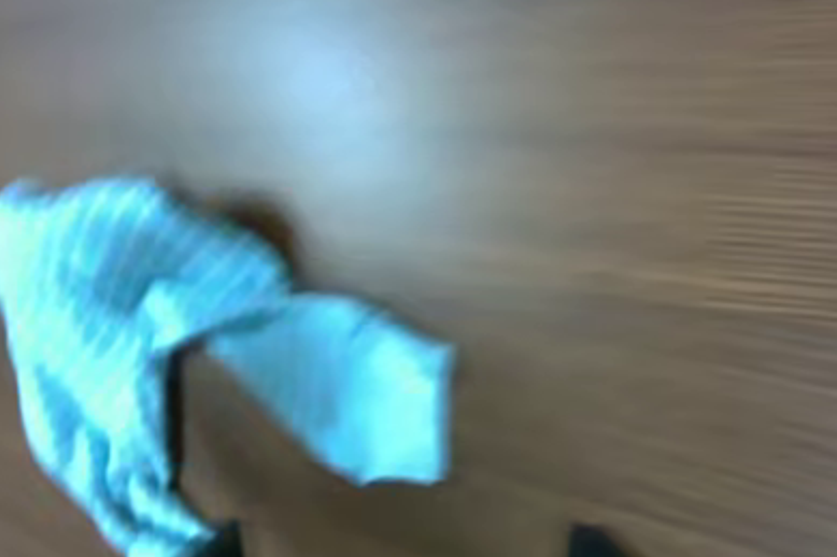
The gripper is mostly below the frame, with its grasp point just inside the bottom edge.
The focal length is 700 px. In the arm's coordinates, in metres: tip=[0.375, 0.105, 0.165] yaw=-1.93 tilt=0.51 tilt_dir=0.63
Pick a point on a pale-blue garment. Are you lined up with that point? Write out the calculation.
Pale-blue garment: pixel (125, 276)
Spot straight below the gripper: (632, 325)
Gap right in the picture ≈ -0.229 m
Gap up in the picture ≈ 0.007 m
Picture right, in the arm's axes = (cos(yaw), sin(yaw)) = (cos(-1.93), sin(-1.93)) = (-0.352, -0.936)
Picture up, in the arm's axes = (-sin(yaw), cos(yaw)) = (0.936, -0.352)
Move = gap right × picture right + gap up × picture up = -0.229 × (-0.352, -0.936) + 0.007 × (0.936, -0.352) = (0.087, 0.212) m
New position = tip + move = (0.375, 0.105) + (0.087, 0.212) = (0.462, 0.317) m
Distance to move = √(0.087² + 0.212²) = 0.229 m
Lined up (within 0.02 m)? 0.229 ≥ 0.02, so no
